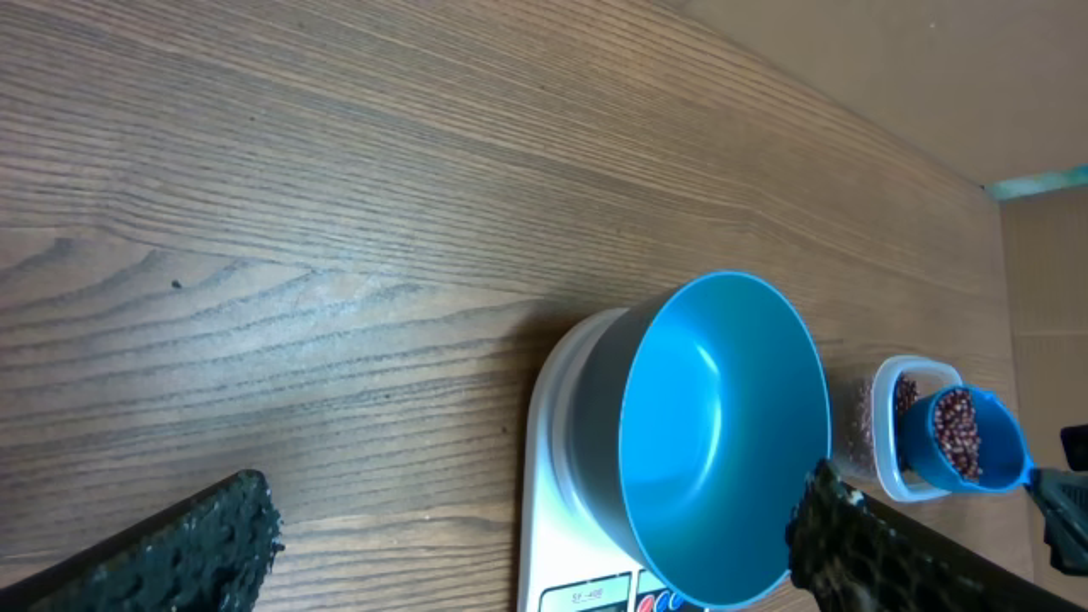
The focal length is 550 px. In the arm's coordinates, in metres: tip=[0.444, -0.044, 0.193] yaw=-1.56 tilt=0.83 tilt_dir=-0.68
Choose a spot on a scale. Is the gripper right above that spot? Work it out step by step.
Scale: at (580, 577)
Spot straight below the gripper: (299, 429)
Offset right in the image ≈ 0.152 m
Offset up in the image ≈ -0.087 m
Image right, in the arm's axes = (cos(yaw), sin(yaw)) = (cos(-1.56), sin(-1.56)) = (0.011, -1.000)
Image up, in the arm's axes = (-sin(yaw), cos(yaw)) = (1.000, 0.011)
Move = offset right × image right + offset up × image up = 0.152 × (0.011, -1.000) + (-0.087) × (1.000, 0.011) = (-0.085, -0.153) m
Target = tip + move = (0.444, -0.044) + (-0.085, -0.153) = (0.359, -0.197) m
Distance to move = √((-0.085)² + (-0.153)²) = 0.175 m
Lined up (within 0.02 m)? 0.175 ≥ 0.02, so no
